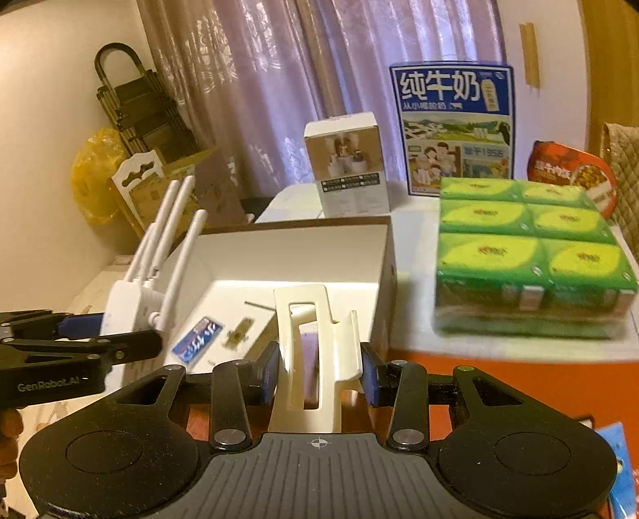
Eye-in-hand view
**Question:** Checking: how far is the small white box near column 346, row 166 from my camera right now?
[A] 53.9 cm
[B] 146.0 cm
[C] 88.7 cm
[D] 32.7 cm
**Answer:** A

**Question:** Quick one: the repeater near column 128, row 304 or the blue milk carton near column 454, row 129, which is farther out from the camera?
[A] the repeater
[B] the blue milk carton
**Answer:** B

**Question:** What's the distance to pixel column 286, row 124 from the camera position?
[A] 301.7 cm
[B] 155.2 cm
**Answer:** B

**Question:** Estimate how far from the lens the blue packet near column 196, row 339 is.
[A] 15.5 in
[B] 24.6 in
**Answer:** A

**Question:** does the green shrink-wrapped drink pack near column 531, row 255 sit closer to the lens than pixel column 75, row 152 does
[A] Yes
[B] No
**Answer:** A

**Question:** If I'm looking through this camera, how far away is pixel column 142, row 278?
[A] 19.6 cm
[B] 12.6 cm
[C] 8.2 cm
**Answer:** A

